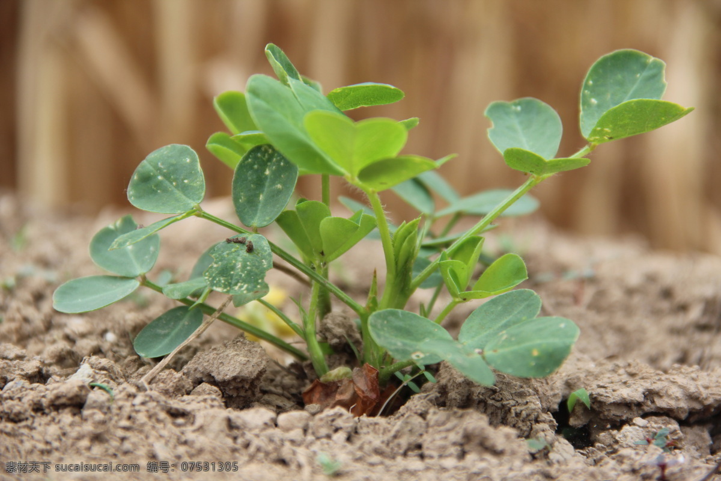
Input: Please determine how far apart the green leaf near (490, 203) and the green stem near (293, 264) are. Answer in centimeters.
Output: 9.2 cm
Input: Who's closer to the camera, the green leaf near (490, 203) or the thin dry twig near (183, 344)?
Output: the thin dry twig
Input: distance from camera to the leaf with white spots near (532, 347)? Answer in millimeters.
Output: 207 mm
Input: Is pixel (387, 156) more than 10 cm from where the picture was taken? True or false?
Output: true
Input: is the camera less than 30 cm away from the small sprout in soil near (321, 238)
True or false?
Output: true
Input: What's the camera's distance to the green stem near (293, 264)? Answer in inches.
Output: 8.9 in
